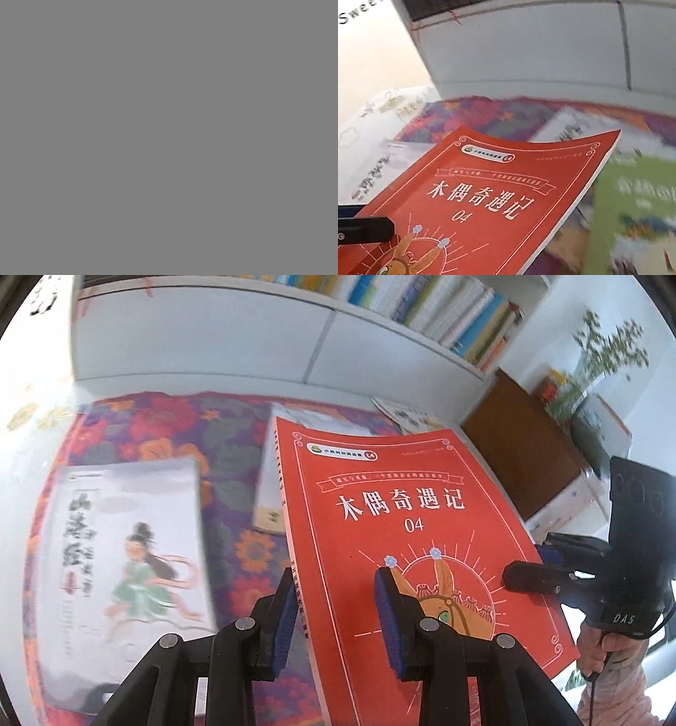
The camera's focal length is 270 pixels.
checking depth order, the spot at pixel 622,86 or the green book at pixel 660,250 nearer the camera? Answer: The green book at pixel 660,250
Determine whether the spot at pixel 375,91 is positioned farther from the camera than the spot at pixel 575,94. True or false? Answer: True
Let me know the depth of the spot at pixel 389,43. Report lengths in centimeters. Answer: 173.6 cm
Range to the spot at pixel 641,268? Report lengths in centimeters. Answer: 20.7 cm
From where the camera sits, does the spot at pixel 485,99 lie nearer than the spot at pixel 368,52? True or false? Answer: True
